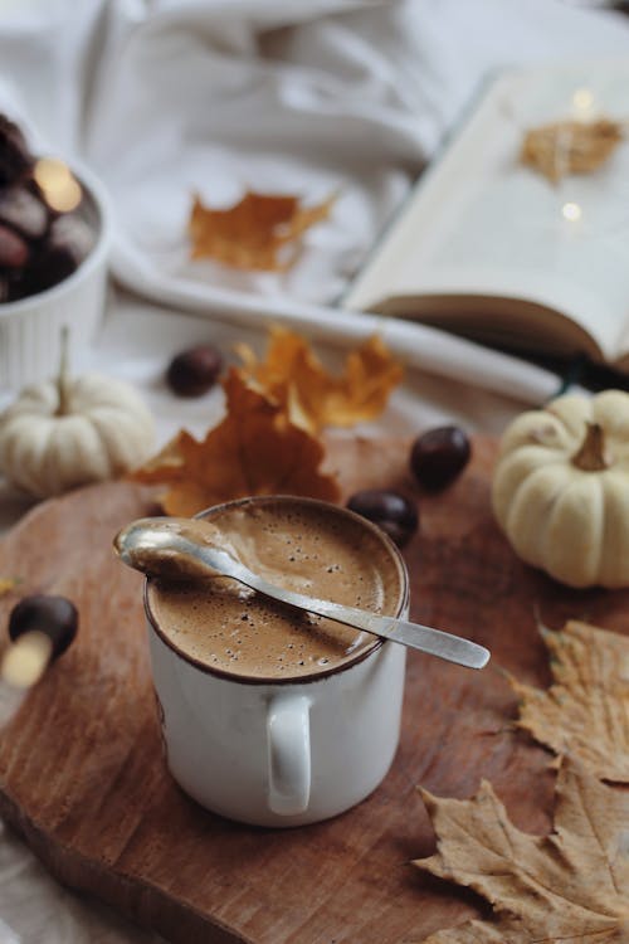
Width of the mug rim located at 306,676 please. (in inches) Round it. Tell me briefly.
The mug rim located at 306,676 has a width of 3 in.
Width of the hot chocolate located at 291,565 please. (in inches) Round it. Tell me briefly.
The hot chocolate located at 291,565 has a width of 3 in.
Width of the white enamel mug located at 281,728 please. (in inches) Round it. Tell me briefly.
The white enamel mug located at 281,728 has a width of 3 in.
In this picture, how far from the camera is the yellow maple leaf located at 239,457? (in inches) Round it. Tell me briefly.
The range from the camera to the yellow maple leaf located at 239,457 is 29 in.
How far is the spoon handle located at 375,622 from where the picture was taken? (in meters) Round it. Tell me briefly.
The spoon handle located at 375,622 lies at roughly 0.58 m from the camera.
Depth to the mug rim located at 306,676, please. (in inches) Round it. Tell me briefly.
From the lens, the mug rim located at 306,676 is about 22 in away.
